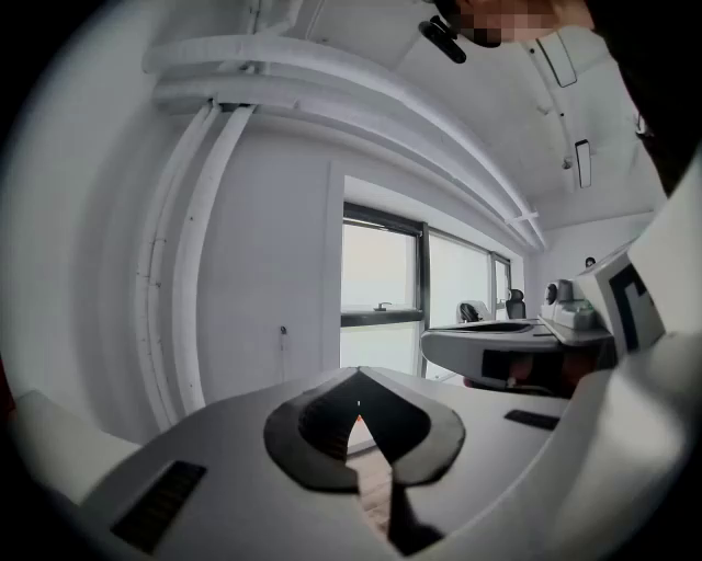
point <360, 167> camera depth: 953 millimeters
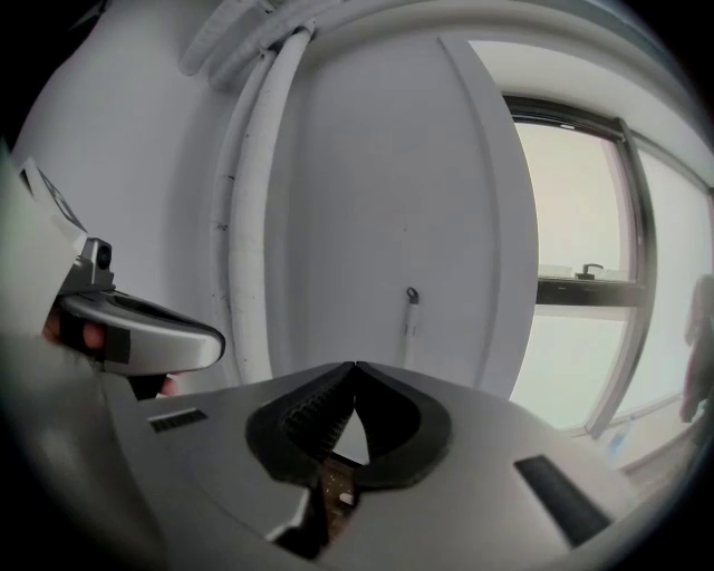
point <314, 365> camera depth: 579 millimeters
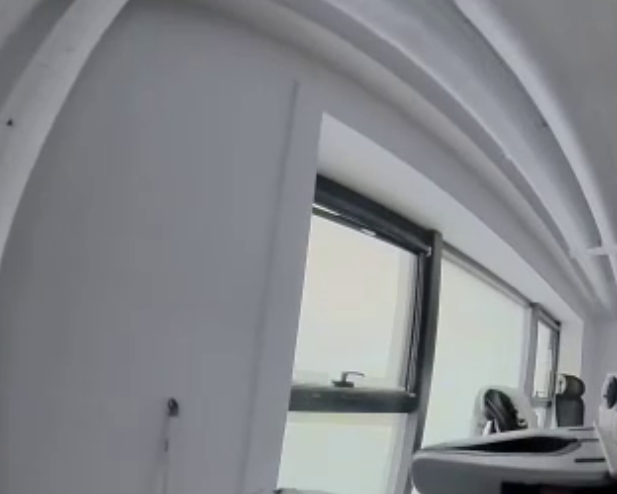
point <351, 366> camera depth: 1230 millimeters
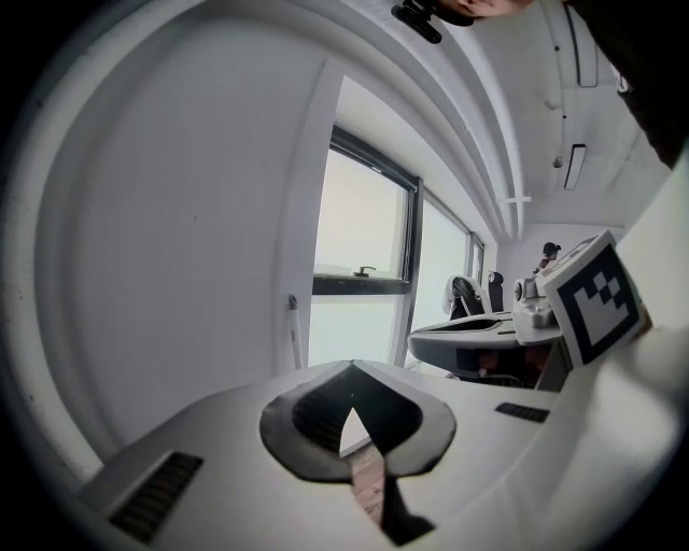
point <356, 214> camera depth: 942 millimeters
